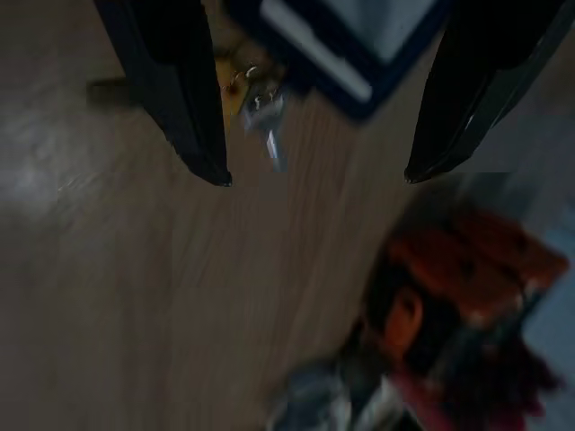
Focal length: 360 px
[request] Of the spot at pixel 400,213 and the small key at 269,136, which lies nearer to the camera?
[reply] the small key at 269,136
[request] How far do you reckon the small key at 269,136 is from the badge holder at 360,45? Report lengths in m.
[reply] About 0.054 m, straight-line.
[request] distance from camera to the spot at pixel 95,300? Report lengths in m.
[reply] Close to 0.160 m.
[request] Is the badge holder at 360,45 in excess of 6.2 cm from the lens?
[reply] Yep
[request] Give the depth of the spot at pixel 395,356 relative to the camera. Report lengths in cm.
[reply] It's roughly 29.8 cm from the lens.
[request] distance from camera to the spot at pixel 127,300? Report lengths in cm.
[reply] 17.0 cm, roughly.
